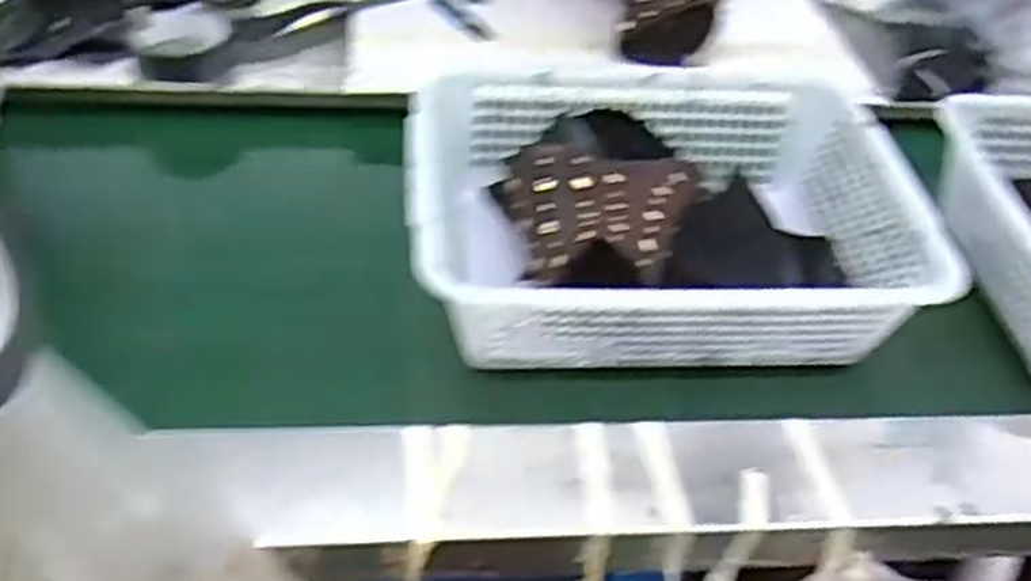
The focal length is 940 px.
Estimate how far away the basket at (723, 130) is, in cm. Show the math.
Edge pixels: (407, 219), (942, 219)
Actual span: about 45.2 cm
Span in pixels = 942 - 407 = 535 px
Distance from the camera = focal length * actual span / span in pixels = 940 * 45.2 / 535 = 79.4 cm
